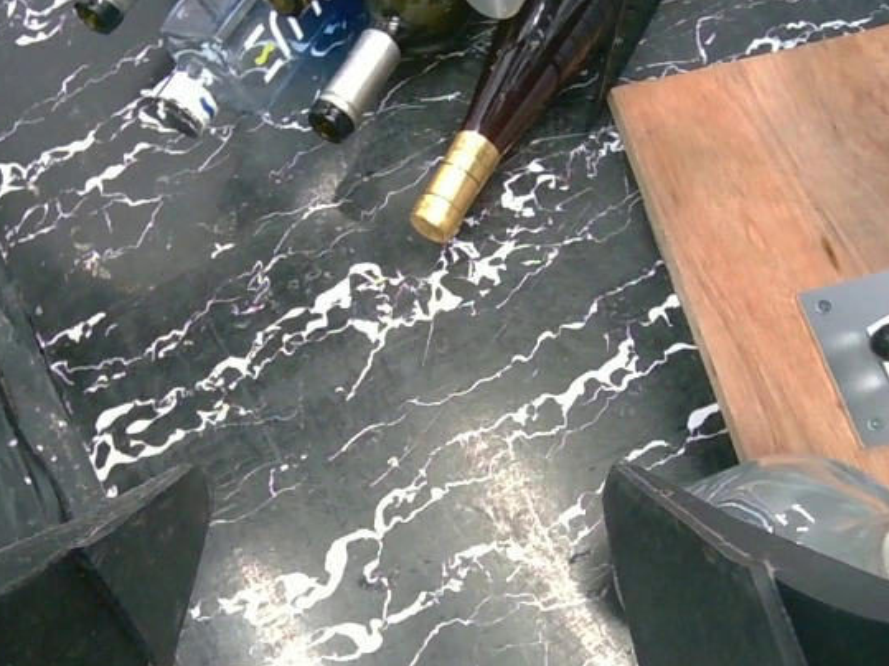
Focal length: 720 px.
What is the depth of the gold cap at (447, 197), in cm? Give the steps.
Actual span ≈ 6.9 cm
Opposite edges: (424, 236), (483, 137)
Span in the image = √((483 - 424)² + (236 - 137)²) = 115 px
Distance from the camera = focal length · actual span / span in the image = 720 · 6.9 / 115 = 43.2 cm
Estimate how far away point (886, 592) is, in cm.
7.9
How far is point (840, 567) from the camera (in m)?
0.09
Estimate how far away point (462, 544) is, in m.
0.42
